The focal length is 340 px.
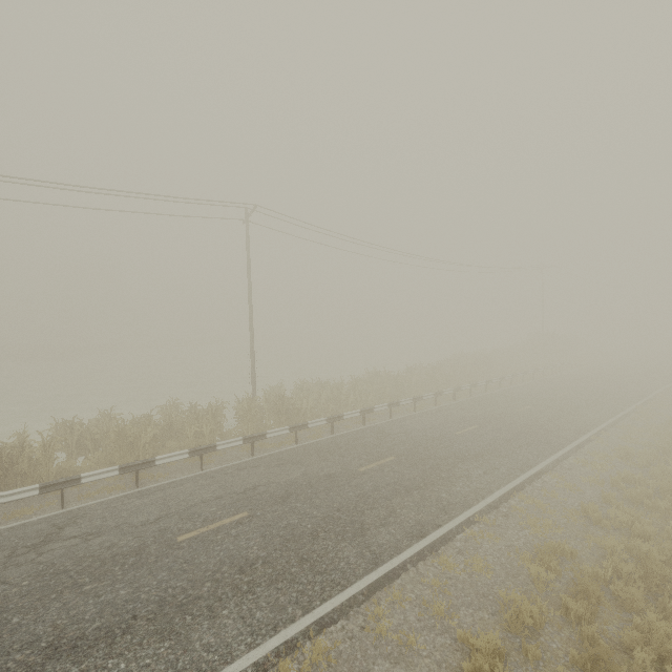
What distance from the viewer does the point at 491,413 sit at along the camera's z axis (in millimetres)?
18484

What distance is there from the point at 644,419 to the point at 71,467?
26.7 metres

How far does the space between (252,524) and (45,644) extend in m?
4.09

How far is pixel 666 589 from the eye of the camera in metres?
6.86

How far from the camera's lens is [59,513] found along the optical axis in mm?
9398

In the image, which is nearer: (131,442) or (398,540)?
(398,540)

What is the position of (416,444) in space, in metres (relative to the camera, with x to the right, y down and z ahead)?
(3.34, 4.52, 13.98)

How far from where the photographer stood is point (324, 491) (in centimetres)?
1024

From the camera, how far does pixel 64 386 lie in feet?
104

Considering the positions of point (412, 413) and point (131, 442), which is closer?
point (131, 442)

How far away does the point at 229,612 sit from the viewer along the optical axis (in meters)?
6.14

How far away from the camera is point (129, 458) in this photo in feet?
39.9

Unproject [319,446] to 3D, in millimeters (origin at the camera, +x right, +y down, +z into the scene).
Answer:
(-680, 4629, 14039)

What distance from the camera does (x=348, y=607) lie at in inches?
251

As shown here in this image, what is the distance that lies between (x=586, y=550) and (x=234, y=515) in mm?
8768

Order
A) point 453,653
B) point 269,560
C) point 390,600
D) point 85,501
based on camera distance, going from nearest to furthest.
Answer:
point 453,653, point 390,600, point 269,560, point 85,501

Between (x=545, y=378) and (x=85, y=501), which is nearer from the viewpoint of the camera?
(x=85, y=501)

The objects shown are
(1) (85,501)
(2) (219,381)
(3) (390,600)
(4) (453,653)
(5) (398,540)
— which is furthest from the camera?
(2) (219,381)

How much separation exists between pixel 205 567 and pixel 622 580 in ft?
28.1

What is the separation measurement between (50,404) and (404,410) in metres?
25.9
